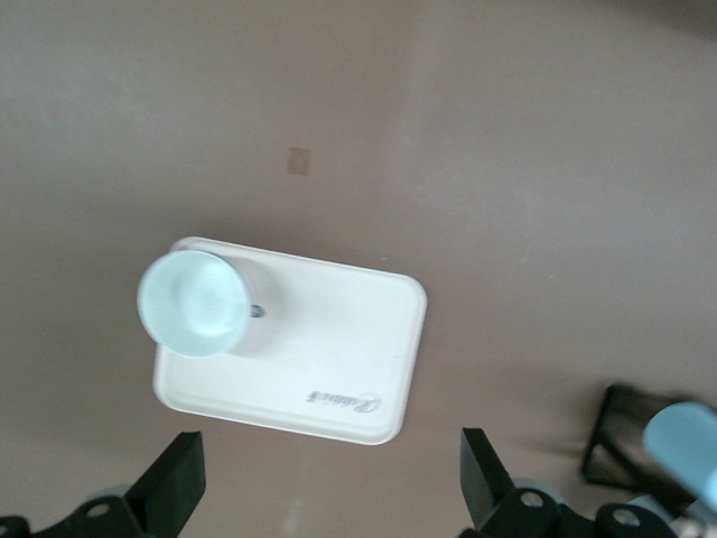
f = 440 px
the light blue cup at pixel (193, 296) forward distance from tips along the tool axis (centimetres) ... 34
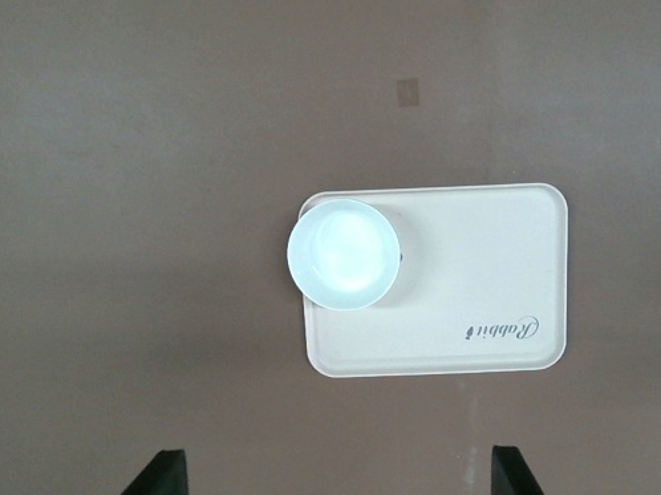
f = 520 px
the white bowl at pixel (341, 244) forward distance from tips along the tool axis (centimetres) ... 42
